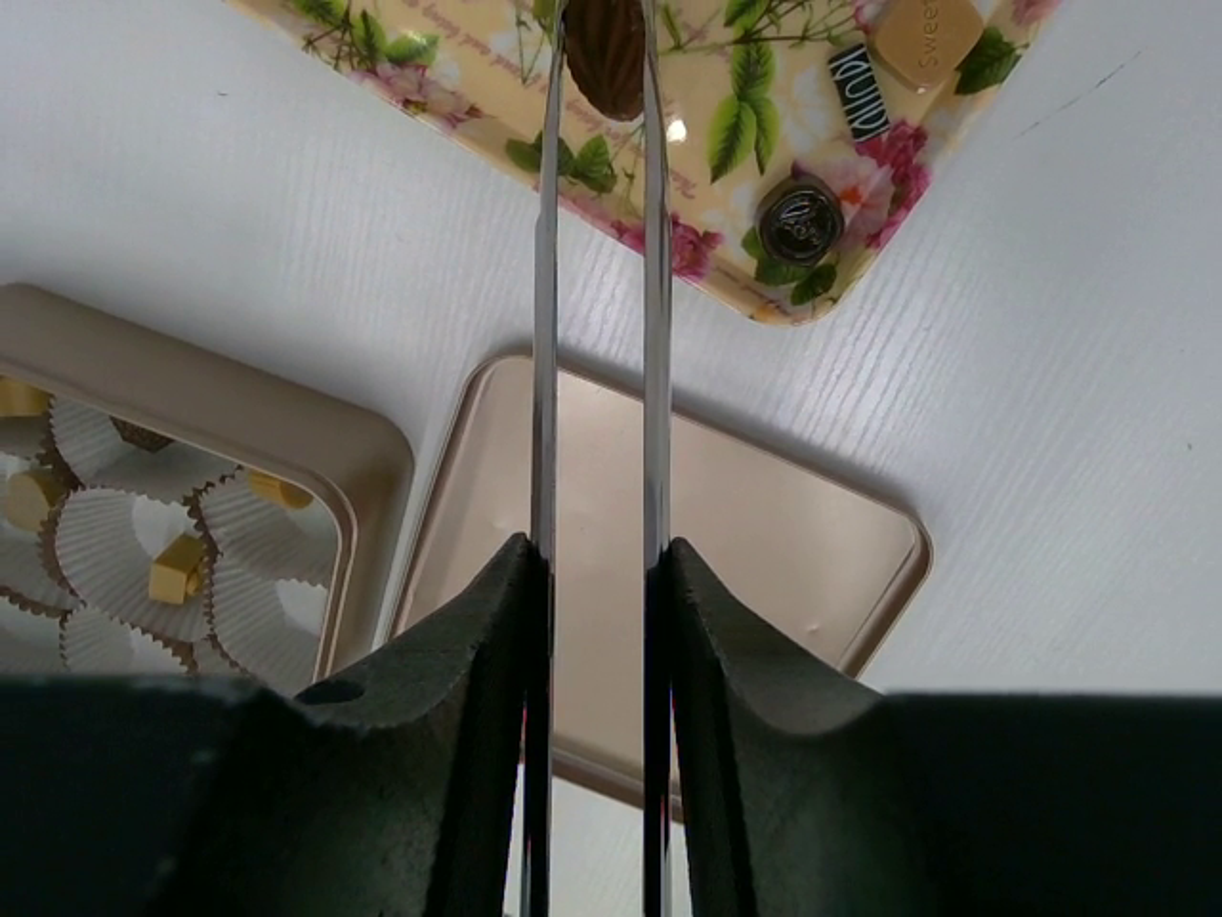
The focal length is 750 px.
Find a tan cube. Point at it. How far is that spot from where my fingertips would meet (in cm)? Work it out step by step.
Where the fingertips would meet: at (599, 548), depth ≈ 14.9 cm
Tan cube: at (176, 574), depth ≈ 30.7 cm
Ahead = object depth − fingertip depth = 30.7 − 14.9 = 15.8 cm
Right of the fingertips ≈ -17.8 cm
Down from the fingertips ≈ 3.0 cm
Total distance = √(ahead² + right² + down²) = √(15.8² + (-17.8)² + 3.0²) = 24.0 cm
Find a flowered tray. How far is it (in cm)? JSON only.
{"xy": [757, 119], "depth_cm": 23.1}
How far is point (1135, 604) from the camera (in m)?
0.285
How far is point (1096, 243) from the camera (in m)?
0.236
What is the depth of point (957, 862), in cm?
3.0
